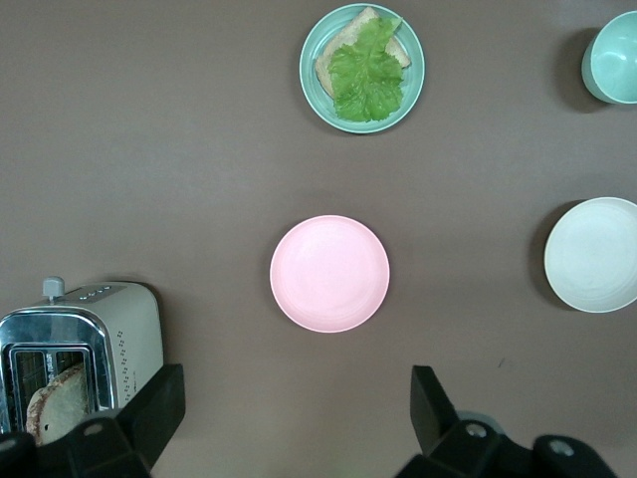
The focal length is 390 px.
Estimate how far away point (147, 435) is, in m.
0.12
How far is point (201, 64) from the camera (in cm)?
62.3
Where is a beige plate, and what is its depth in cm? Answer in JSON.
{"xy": [594, 256], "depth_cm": 65.7}
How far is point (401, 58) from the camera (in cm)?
61.0
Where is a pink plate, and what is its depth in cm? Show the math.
Position in the image: (329, 272)
Endpoints: (270, 274), (389, 274)
Span in pixels = 389 - 270 = 119 px
True span ≈ 19.9 cm
Depth = focal length × true span / span in pixels = 390 × 19.9 / 119 = 65.2 cm
